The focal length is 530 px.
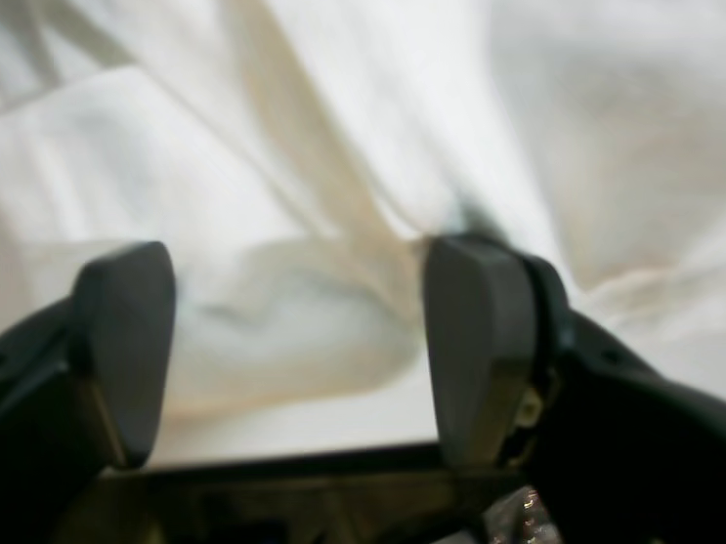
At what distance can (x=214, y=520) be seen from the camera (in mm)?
532

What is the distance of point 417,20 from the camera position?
11.2cm

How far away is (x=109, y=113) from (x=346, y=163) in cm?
5.6

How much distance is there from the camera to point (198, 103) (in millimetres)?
119

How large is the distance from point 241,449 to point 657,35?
14.3cm

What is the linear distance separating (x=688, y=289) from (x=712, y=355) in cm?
2.0

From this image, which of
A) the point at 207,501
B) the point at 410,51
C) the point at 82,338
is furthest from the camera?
the point at 207,501

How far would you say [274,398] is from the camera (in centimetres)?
14.6

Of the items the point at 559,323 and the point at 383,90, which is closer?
the point at 559,323

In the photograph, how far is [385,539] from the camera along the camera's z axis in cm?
51.4

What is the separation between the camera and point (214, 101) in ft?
0.390

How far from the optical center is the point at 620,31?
4.50 inches

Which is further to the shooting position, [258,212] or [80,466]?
[258,212]

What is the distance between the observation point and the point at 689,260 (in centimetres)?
12.7

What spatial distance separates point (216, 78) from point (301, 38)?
0.069ft

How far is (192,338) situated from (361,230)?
0.055 meters

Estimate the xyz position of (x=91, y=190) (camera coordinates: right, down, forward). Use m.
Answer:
(-0.067, -0.020, 0.126)

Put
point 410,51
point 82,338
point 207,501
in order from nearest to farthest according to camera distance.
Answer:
point 82,338 < point 410,51 < point 207,501

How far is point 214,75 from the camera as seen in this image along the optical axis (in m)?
0.117

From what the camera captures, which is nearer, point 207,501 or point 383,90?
point 383,90

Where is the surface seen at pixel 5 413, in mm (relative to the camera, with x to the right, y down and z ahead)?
(-47, 19, 64)

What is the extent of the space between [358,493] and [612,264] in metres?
0.443

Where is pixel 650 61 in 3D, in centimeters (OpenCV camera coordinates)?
(5.8, -4.2, 11.6)
